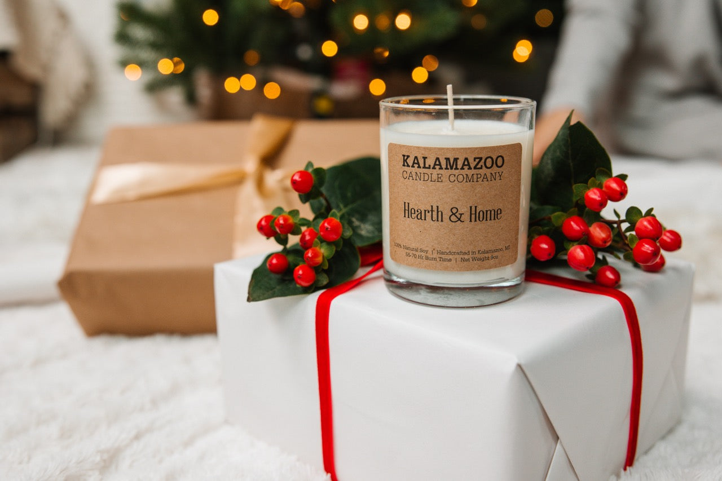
What's the z-distance of the candle in glass jar near column 456, row 204 from the camera?
Roughly 41.1 centimeters.
Looking at this photo, what's the depth of the brown kraft paper present near column 193, row 221?
Roughly 63.9 centimeters.
What's the distance between the berry cluster near column 601, row 233 and the glass jar rim near column 445, row 105?
Roughly 9.8 centimeters.
So how far away from us is the satin ribbon bow near column 213, row 176 in this picture?
Roughly 66.0 centimeters.
